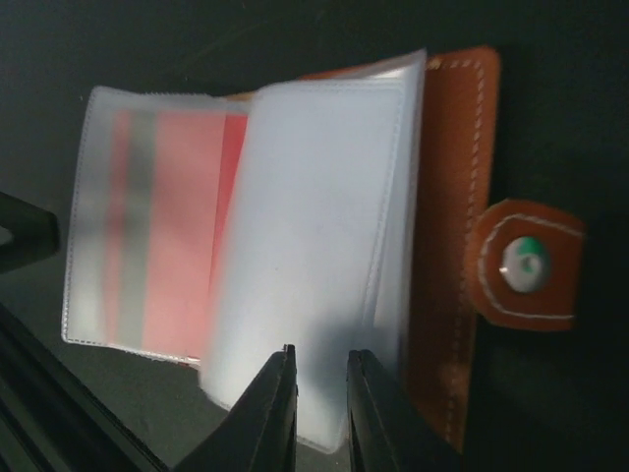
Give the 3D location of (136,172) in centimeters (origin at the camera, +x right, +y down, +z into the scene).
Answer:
(-6.1, -2.3, 13.4)

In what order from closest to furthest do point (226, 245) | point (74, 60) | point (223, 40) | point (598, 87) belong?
point (598, 87), point (226, 245), point (223, 40), point (74, 60)

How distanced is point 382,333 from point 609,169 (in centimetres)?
6.3

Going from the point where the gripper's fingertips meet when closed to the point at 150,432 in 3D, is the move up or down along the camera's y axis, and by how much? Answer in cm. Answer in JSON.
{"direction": "down", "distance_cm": 5.0}

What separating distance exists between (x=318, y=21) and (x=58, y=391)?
222 mm

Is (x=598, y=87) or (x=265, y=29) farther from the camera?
(x=265, y=29)

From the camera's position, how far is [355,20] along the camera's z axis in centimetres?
12.0

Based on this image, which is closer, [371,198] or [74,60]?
[371,198]

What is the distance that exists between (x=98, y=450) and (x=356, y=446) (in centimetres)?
16.2

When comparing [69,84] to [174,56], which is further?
[69,84]

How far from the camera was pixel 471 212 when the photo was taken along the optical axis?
0.09 metres

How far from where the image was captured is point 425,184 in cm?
9.7

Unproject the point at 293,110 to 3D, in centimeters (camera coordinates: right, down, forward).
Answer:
(-0.5, -3.4, 10.4)

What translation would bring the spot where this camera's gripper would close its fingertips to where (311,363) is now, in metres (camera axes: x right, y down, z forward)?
(-0.003, -0.001, 0.003)

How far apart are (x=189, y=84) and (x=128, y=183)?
53 millimetres

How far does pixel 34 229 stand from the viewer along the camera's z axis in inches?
5.31

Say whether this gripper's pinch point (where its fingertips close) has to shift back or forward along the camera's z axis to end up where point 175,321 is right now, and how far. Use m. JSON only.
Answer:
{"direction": "forward", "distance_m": 0.038}

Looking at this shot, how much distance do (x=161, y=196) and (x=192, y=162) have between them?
0.052ft

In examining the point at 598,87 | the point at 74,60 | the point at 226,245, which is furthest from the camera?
the point at 74,60

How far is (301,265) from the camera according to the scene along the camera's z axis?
10.2 cm

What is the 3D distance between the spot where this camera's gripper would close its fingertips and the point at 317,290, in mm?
20

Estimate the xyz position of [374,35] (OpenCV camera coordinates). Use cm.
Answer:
(2.0, -6.1, 11.6)

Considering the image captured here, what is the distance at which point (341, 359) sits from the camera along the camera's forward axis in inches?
3.72

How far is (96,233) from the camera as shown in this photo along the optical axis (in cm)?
13.5

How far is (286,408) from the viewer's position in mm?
80

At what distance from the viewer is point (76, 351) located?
196 millimetres

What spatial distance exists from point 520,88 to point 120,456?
21.0 cm
